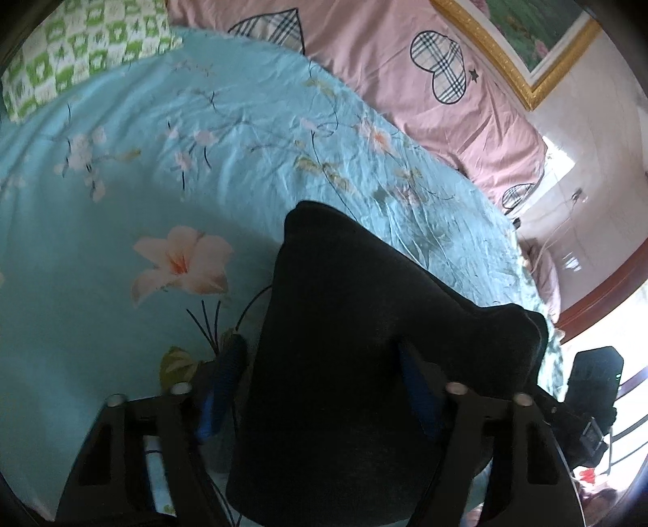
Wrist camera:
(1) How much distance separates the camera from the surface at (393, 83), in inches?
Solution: 16.4 inches
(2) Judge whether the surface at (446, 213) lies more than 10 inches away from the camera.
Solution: Yep
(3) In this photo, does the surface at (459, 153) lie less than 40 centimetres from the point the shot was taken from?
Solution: Nope
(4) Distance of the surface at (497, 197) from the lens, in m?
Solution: 0.669 metres
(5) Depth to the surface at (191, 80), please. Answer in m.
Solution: 0.233 metres
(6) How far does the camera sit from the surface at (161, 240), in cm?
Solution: 13.3 centimetres
